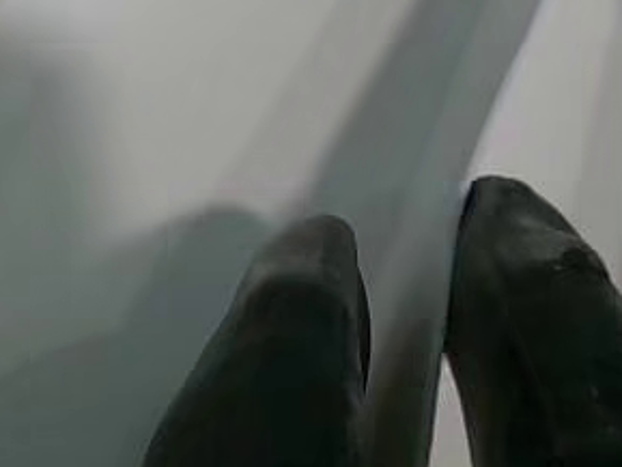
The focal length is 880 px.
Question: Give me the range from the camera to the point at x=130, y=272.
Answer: About 118 mm.

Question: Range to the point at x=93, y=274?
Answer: About 116 mm.

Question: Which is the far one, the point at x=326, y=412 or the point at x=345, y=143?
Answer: The point at x=345, y=143.

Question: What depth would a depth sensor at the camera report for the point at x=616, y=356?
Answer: About 69 mm.

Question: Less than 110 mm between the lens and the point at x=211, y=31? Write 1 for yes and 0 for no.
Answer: 0

